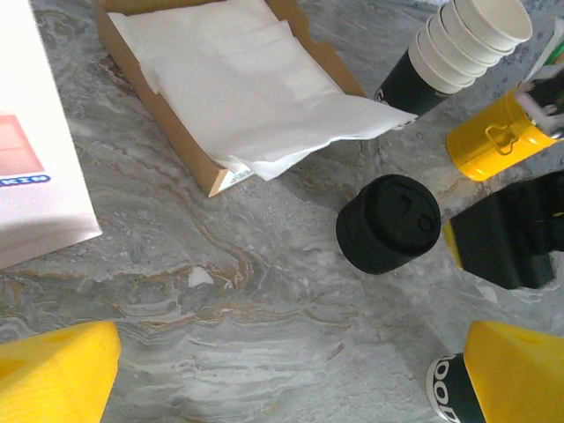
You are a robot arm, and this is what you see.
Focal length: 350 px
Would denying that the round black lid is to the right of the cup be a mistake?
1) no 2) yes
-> 1
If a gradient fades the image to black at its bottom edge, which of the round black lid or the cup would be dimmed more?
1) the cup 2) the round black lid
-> 2
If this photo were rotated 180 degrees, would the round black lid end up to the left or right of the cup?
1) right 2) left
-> 1
